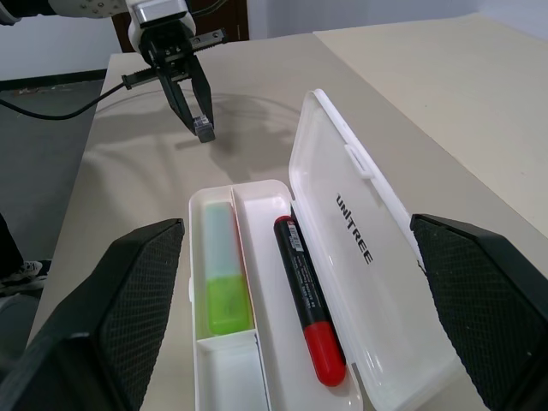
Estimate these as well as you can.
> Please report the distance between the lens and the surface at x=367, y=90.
Approximately 47.2 centimetres
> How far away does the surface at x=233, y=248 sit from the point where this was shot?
Approximately 25.2 centimetres
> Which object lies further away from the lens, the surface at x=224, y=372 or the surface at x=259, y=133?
The surface at x=259, y=133
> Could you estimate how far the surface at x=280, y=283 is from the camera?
Approximately 24.5 centimetres
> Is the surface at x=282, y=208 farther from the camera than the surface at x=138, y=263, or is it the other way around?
The surface at x=282, y=208
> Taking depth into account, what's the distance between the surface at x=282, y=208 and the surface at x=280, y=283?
Approximately 7.5 centimetres
